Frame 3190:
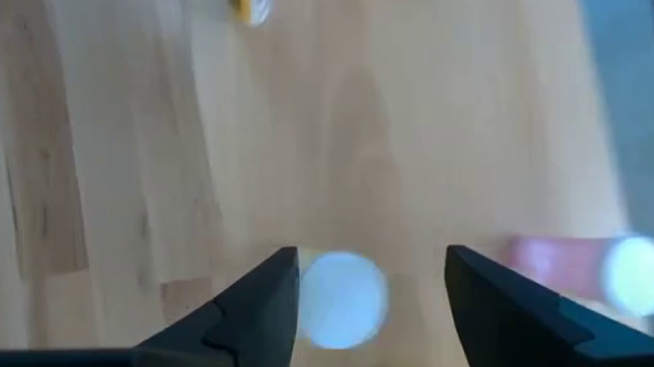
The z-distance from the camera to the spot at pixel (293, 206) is 6.9 inches.
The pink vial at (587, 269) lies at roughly 5.5 inches from the camera.
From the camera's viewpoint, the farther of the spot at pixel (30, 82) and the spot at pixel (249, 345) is the spot at pixel (30, 82).
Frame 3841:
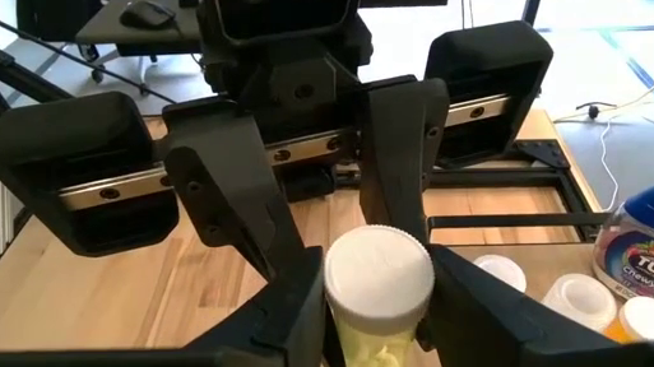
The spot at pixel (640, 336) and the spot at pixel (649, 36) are 127.9 inches apart.
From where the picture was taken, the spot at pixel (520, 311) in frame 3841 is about 2.7 inches away.
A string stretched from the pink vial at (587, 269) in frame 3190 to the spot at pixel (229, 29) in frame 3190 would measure 6.6 inches.
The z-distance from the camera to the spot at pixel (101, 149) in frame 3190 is 12.0 inches.
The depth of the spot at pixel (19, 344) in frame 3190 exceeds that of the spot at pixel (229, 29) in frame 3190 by 4.1 inches.
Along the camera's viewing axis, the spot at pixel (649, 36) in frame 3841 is 102.5 inches out.
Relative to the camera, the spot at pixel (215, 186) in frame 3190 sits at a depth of 6.7 inches.
